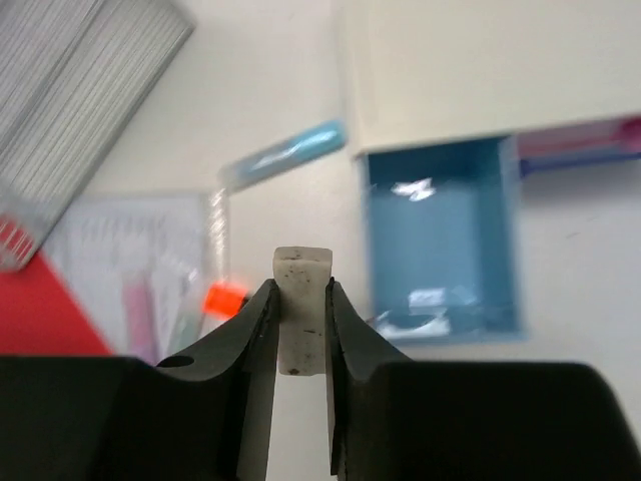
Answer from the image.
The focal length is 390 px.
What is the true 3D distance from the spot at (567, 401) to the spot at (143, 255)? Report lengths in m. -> 0.396 m.
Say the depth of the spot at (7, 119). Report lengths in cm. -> 40.2 cm.
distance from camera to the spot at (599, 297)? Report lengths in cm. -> 32.1 cm.
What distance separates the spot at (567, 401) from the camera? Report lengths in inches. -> 1.3 in.
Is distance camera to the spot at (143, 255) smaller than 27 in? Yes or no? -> Yes.
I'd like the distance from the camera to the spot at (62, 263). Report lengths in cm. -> 39.2 cm.
